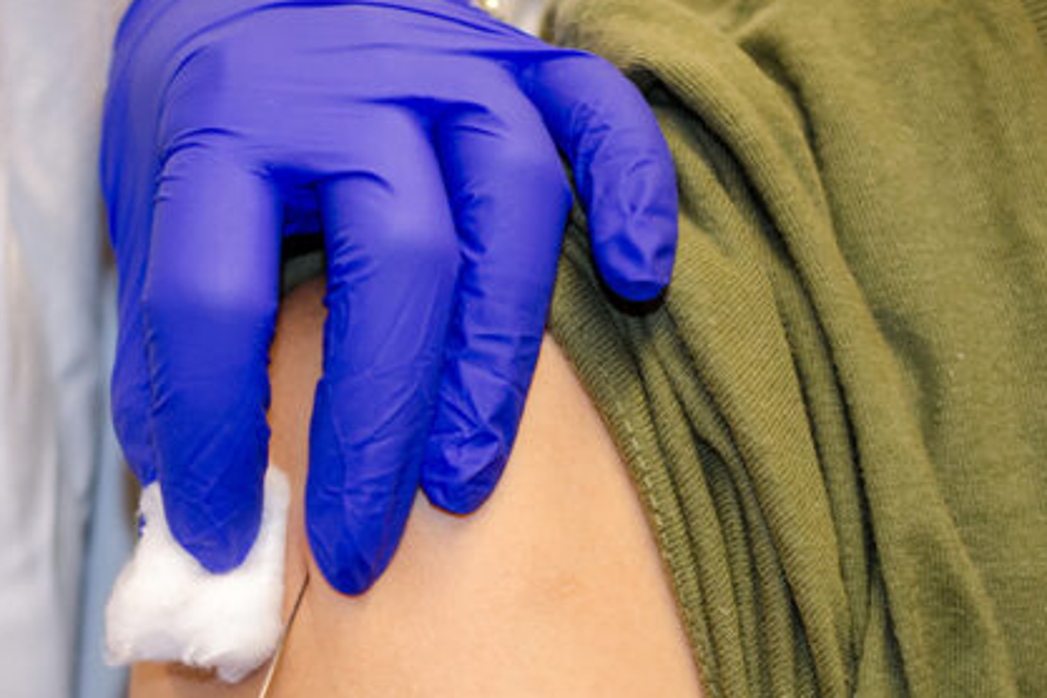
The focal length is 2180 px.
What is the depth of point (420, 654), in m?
0.321
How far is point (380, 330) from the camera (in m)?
0.325
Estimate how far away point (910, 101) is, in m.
0.367
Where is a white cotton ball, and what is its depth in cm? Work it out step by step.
Pixel: (199, 596)
Endpoints: (104, 651), (282, 548)
Apparent size = sqrt((282 - 104)**2 + (651 - 548)**2) = 206 px
Real size ~ 3.0 cm
Depth = focal length * real size / apparent size = 2180 * 3.0 / 206 = 31.7 cm
